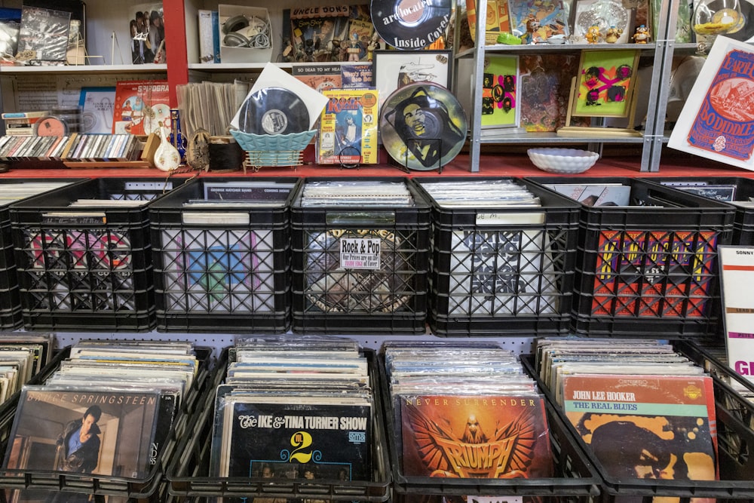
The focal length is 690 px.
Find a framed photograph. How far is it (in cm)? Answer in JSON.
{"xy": [409, 69], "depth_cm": 232.2}
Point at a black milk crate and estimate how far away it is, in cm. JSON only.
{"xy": [648, 262], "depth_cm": 165.7}
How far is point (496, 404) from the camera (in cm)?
157.6
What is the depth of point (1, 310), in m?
1.71
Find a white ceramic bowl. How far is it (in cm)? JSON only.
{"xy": [562, 159], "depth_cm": 202.0}
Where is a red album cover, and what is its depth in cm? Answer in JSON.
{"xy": [475, 437], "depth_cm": 155.4}
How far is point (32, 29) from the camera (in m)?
2.51
